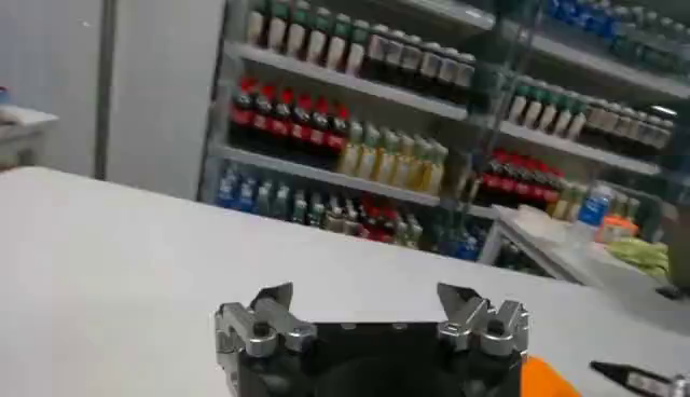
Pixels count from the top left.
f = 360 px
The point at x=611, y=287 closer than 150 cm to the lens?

yes

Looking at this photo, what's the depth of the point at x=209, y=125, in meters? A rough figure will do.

roughly 1.19 m

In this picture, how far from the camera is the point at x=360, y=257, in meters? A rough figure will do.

roughly 0.62 m

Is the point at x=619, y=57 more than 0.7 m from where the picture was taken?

yes

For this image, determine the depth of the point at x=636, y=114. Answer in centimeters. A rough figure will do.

roughly 153 cm

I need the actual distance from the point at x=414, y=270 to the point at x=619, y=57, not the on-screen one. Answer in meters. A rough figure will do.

roughly 1.51 m

